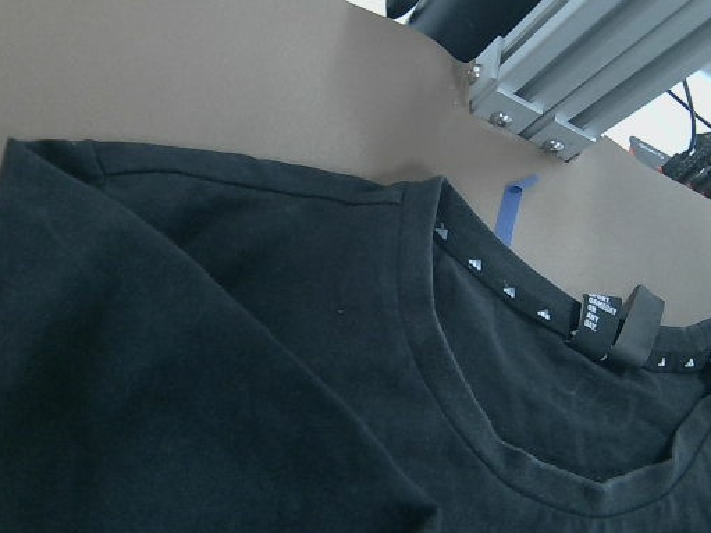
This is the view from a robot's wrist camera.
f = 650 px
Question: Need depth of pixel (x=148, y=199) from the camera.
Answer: Depth: 9.1 inches.

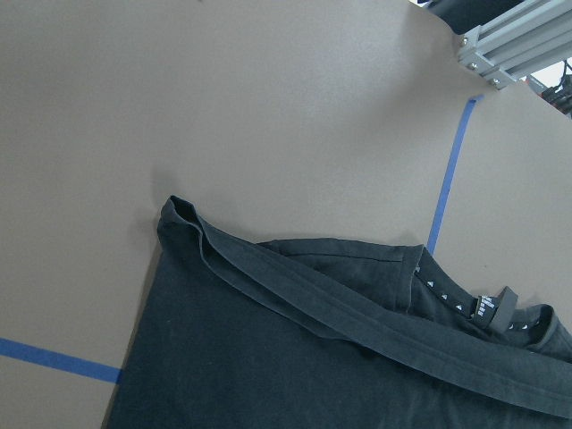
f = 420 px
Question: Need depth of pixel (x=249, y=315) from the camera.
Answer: Depth: 12.4 inches.

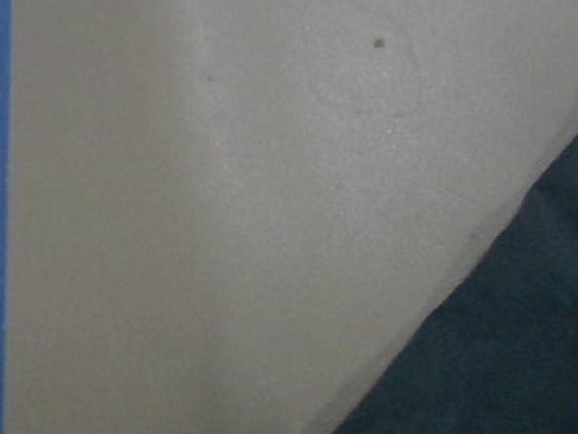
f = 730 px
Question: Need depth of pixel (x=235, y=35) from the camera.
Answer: Depth: 9.0 inches.

